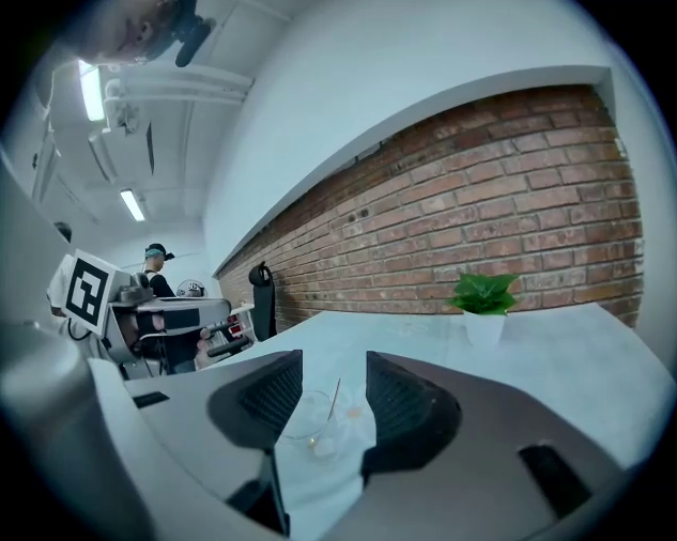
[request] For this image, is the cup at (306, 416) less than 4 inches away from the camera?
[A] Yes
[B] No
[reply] B
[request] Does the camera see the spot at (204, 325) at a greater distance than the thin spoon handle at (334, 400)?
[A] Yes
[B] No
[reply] B
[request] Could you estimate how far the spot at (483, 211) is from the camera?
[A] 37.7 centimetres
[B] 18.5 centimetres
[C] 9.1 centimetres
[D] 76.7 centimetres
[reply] A
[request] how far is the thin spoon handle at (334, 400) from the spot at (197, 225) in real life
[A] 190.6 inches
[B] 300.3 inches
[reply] A
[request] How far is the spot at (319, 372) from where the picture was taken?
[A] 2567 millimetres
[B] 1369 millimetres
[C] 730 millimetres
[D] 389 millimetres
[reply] D
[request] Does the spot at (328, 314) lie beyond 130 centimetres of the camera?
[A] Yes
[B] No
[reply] B
